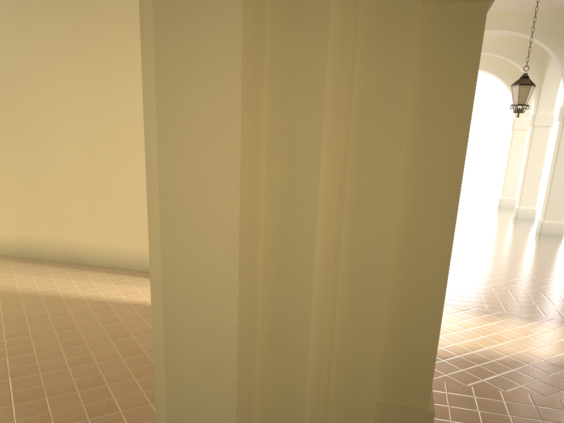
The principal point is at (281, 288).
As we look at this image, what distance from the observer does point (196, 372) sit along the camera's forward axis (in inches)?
85.5

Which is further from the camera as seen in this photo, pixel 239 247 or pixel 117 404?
pixel 117 404

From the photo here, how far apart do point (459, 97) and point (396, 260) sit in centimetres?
128

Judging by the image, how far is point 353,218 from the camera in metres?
2.92

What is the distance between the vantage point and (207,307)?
2.07 metres

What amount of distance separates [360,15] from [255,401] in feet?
7.03

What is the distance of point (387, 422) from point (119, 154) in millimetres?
7308

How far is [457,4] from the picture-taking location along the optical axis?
131 inches

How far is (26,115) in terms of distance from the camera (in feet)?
30.8

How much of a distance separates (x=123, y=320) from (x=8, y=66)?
5911 millimetres

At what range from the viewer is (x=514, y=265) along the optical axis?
11.5 metres

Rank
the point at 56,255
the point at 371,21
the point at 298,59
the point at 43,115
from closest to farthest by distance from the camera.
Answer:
1. the point at 298,59
2. the point at 371,21
3. the point at 43,115
4. the point at 56,255

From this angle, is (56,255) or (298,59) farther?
(56,255)

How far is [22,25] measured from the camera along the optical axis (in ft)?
29.2

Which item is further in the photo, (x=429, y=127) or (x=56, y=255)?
(x=56, y=255)

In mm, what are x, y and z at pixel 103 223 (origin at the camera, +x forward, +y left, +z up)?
(9613, 3551, 1287)

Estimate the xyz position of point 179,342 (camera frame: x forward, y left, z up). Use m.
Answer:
(2.15, 0.46, -0.24)

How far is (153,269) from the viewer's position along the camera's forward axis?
2.48 meters

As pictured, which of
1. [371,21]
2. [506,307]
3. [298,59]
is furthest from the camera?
[506,307]

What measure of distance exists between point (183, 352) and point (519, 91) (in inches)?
417

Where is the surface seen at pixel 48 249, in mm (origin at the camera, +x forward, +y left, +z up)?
(10104, 4898, 822)

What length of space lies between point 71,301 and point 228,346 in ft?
21.3

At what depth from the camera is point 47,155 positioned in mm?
9501
